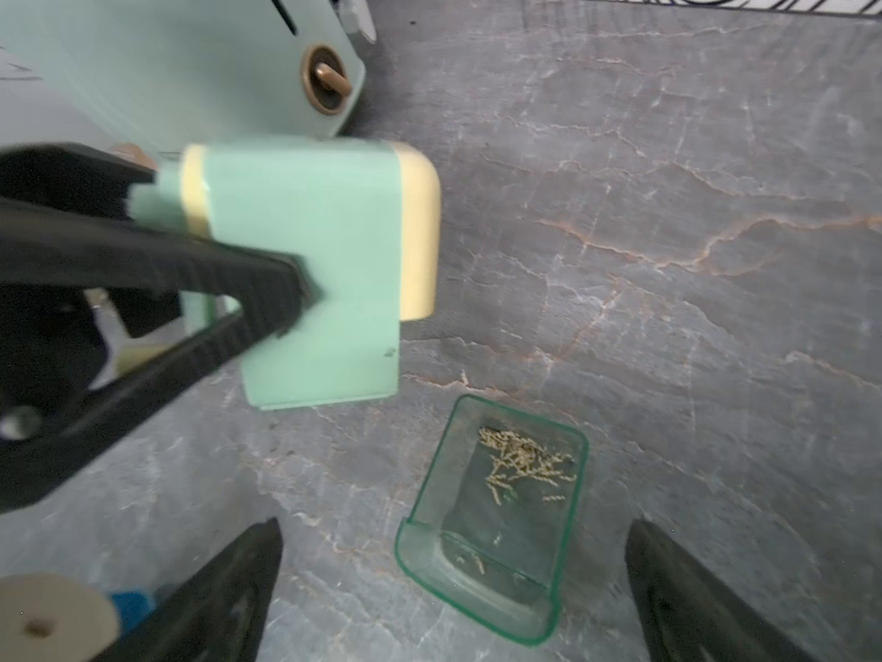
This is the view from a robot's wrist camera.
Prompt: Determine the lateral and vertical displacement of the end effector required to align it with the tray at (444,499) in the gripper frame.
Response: 0.5 cm to the left; 4.5 cm down

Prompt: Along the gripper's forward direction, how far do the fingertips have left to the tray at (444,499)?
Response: 5.0 cm

